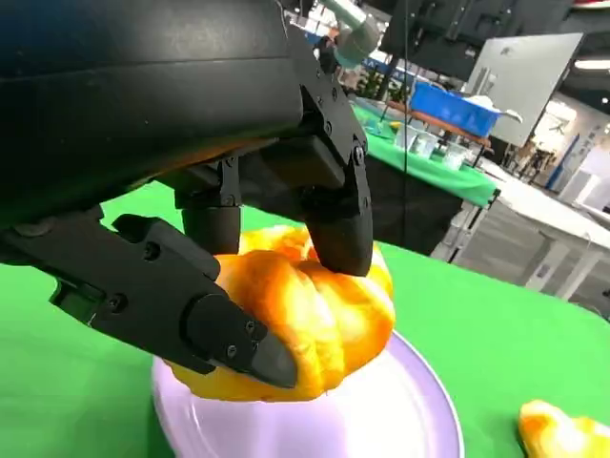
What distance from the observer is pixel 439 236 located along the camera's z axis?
1036mm

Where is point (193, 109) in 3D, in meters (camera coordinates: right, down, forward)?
(-0.021, -0.022, 0.069)

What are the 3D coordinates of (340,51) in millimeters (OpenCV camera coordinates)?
(127, -746, 1549)

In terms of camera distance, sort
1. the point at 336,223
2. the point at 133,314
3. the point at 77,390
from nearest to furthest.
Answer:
the point at 133,314 < the point at 336,223 < the point at 77,390

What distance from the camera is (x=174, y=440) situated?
16.7 centimetres

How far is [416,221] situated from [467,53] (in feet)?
5.204

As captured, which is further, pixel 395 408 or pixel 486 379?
pixel 486 379

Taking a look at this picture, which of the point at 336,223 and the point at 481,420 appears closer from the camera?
the point at 336,223

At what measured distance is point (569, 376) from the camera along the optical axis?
39.4cm

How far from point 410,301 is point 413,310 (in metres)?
0.015

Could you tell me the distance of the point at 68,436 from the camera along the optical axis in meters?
0.176

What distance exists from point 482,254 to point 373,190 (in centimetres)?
225.7

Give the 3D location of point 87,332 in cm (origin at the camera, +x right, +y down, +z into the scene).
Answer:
(-14.0, 6.4, 23.3)

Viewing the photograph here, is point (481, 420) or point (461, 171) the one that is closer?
point (481, 420)

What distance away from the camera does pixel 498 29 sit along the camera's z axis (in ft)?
6.453

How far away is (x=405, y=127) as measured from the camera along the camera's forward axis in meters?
0.913

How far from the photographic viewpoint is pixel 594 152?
509.3 centimetres

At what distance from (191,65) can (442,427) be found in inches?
10.13

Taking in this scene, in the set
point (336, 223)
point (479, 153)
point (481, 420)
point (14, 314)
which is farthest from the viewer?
point (479, 153)

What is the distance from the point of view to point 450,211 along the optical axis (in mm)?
1005

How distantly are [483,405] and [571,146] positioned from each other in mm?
5986

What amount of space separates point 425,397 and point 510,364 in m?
0.162

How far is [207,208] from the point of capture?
14.6cm
